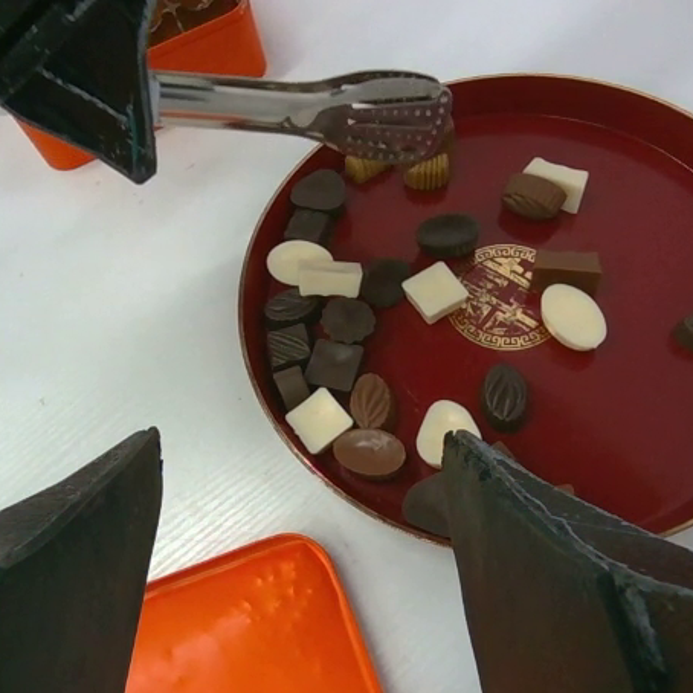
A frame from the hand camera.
Is the red plate located at (658, 428) left or right of the gripper, and by how much in cm? Reply in plain English. Answer: For the red plate located at (658, 428): 17.7 centimetres to the right.
Euclidean distance, fingertips → the chocolate located at (348, 321) in cm? Tell me briefly. Answer: Close to 22.1 centimetres.
depth from camera for the red plate located at (658, 428)
Use cm. Answer in a sentence. Answer: The camera is 32.7 centimetres from the red plate located at (658, 428).
